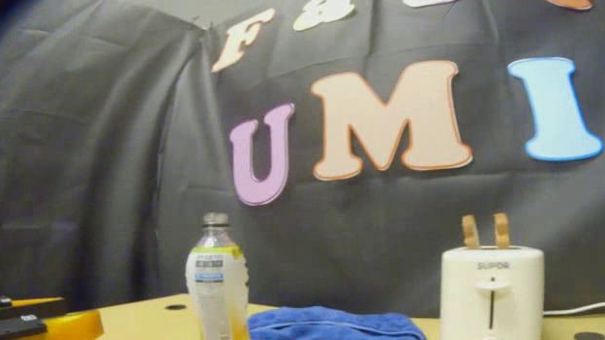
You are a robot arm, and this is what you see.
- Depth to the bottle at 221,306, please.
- 0.289 m, roughly.
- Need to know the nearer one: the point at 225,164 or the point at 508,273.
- Pretty sure it's the point at 508,273.
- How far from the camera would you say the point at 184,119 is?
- 1.203 m or so.
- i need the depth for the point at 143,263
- Close to 1.063 m.
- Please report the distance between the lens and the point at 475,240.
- 0.413 m, roughly.
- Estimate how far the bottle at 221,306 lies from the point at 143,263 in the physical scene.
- It comes to 0.971 m.
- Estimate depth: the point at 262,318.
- Looks like 0.474 m.
